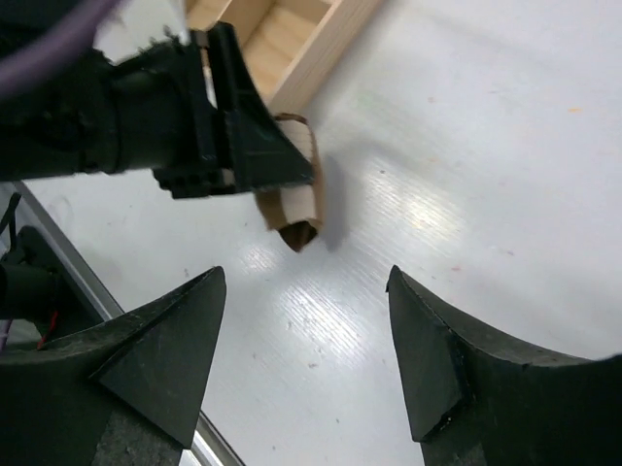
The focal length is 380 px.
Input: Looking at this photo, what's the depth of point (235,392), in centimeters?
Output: 34.9cm
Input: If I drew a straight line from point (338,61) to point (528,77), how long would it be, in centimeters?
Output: 16.8cm
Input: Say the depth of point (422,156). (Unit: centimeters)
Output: 32.4cm
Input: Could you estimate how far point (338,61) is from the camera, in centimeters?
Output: 37.0cm
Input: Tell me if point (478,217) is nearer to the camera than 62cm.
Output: yes
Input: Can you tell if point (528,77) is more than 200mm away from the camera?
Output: yes
